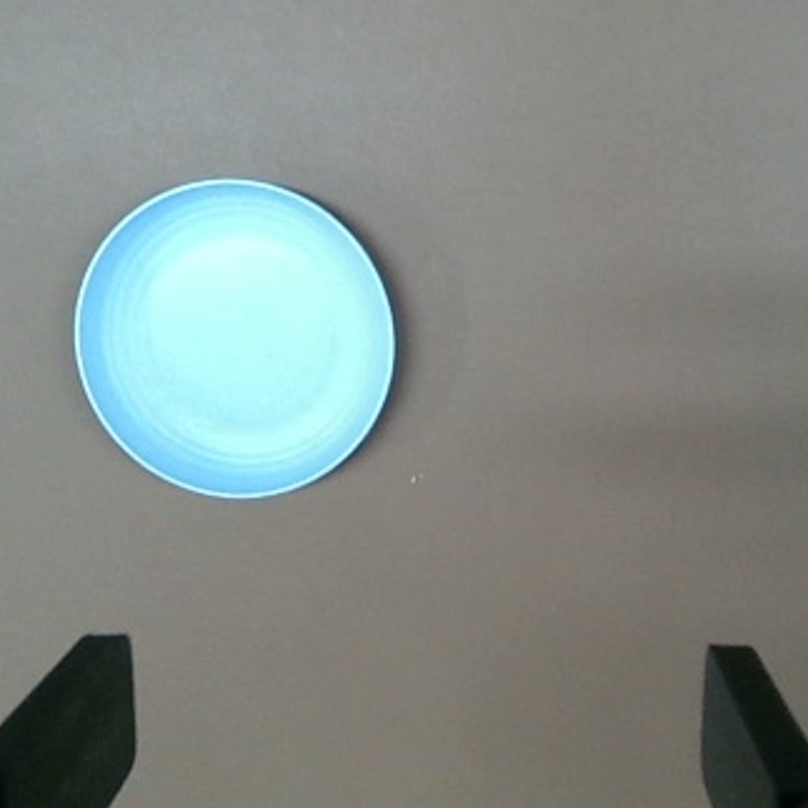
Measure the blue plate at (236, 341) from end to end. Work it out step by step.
Actual size ≈ 19.9 cm
Opposite edges: (76, 340), (396, 340)
Size in the image = 396 - 76 = 320 px
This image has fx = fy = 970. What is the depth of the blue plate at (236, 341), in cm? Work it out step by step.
Distance from the camera = focal length × actual size / size in the image = 970 × 19.9 / 320 = 60.3 cm
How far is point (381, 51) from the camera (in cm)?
59.1
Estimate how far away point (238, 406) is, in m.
0.622
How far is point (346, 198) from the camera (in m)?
0.605
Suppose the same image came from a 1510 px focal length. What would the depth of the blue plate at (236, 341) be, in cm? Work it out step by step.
Distance from the camera = focal length × actual size / size in the image = 1510 × 19.9 / 320 = 93.9 cm
